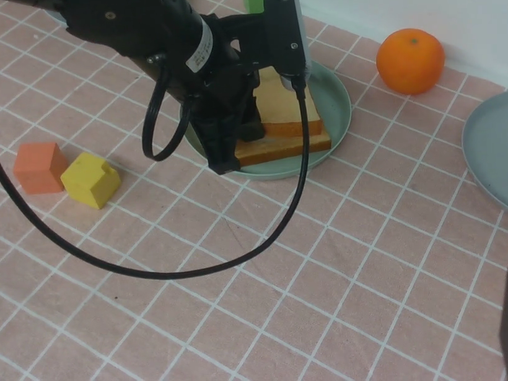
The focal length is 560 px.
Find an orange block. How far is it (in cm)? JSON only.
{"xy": [39, 165], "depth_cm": 54.2}
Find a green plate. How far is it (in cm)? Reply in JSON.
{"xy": [326, 87], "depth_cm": 66.3}
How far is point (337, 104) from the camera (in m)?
0.644
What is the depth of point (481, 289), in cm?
51.1
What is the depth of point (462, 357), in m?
0.472
